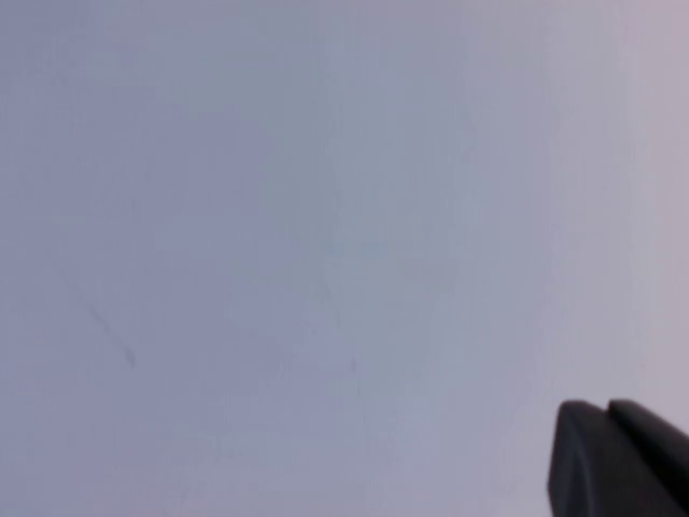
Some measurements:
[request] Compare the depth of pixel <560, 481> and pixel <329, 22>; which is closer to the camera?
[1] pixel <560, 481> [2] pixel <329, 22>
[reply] 1
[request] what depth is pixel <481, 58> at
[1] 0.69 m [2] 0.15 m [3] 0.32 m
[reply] 3
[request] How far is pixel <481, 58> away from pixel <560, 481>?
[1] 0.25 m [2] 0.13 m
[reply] 1
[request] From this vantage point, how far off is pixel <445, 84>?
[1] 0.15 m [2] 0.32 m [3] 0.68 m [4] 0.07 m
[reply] 2
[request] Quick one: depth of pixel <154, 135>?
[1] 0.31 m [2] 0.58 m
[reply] 1
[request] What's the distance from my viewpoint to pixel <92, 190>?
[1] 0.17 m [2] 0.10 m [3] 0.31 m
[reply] 3
